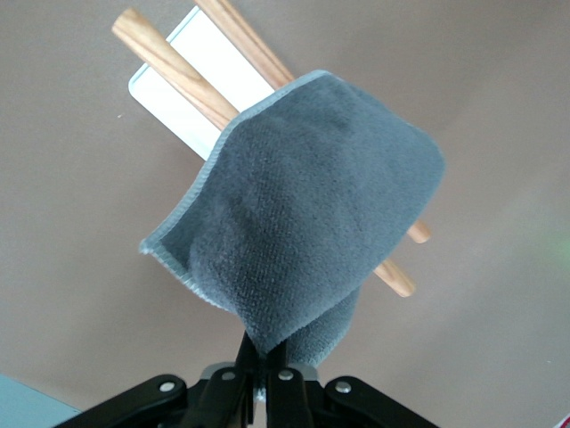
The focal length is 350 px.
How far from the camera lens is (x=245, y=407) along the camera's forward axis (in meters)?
0.118

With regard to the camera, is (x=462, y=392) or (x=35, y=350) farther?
(x=462, y=392)

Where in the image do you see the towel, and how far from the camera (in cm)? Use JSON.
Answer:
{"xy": [308, 214], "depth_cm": 14.5}

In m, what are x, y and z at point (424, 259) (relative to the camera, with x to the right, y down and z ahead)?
(0.160, 0.049, 0.404)

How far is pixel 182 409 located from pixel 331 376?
1.171 feet

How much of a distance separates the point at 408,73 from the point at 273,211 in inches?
10.25

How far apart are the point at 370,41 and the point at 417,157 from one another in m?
0.188

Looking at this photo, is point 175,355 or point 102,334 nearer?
point 102,334

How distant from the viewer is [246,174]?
0.147 m

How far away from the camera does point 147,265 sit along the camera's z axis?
1.061 ft

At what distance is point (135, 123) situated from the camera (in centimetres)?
28.5

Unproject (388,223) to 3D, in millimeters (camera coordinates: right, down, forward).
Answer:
(47, 3, 159)

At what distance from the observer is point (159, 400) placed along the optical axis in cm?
10.2

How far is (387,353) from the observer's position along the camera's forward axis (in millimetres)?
436

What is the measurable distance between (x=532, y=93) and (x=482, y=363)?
0.362 meters

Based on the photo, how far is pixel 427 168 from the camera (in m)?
0.175

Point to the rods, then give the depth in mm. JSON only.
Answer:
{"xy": [177, 76], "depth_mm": 161}

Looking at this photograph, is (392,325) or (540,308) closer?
(392,325)

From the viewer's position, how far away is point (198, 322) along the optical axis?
14.03 inches
